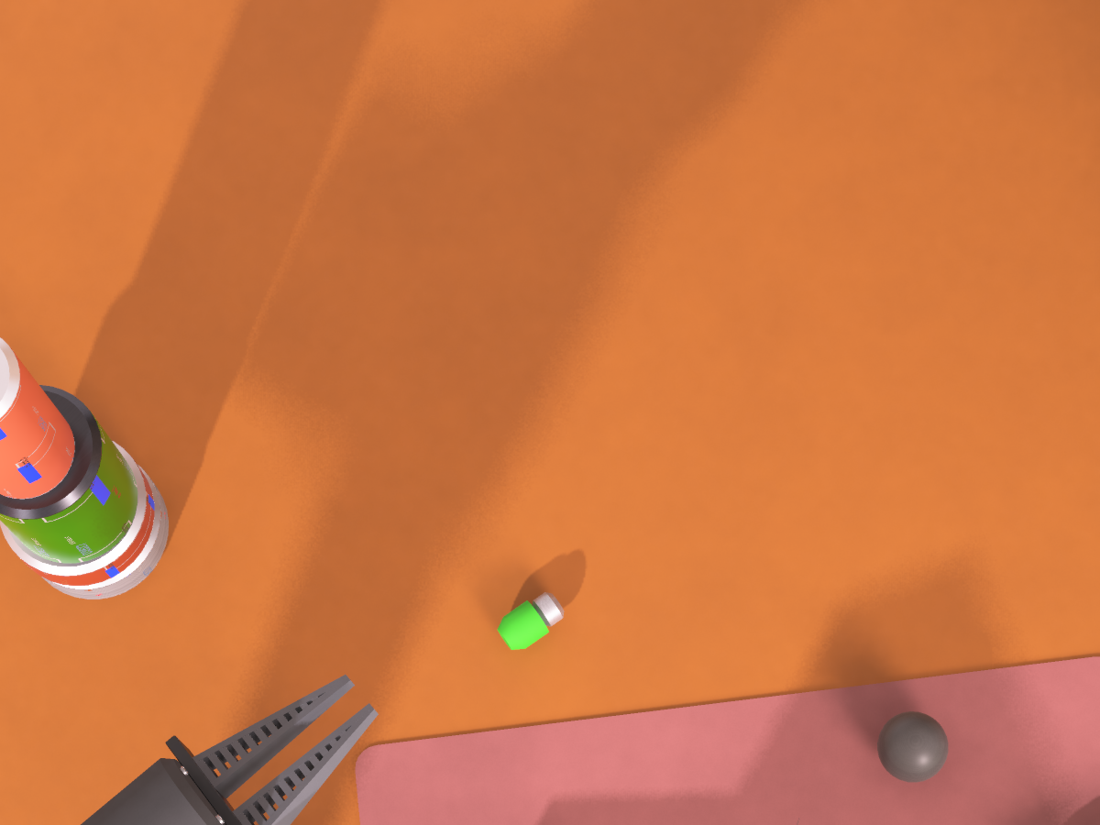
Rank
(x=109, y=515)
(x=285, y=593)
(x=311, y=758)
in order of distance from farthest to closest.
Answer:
(x=285, y=593)
(x=109, y=515)
(x=311, y=758)

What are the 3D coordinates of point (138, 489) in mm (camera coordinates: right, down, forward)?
(-234, 44, 1541)

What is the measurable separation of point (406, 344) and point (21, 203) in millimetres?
257

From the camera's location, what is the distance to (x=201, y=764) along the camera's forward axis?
1282 mm

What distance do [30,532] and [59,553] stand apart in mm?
47

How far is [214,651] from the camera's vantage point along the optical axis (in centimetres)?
158.3

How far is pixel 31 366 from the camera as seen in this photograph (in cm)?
163.8

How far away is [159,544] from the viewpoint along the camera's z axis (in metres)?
1.583

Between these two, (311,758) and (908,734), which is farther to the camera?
(908,734)

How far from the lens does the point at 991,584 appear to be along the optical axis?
157.5cm

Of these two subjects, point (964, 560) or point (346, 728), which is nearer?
point (346, 728)

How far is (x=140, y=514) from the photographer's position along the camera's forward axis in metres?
1.539

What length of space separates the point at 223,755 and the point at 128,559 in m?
0.287

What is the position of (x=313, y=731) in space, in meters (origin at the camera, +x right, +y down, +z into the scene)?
(-0.137, 0.184, 1.567)

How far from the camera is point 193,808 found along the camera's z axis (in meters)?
1.236

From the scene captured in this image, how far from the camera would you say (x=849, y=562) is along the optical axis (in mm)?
1582

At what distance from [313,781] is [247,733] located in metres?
0.044
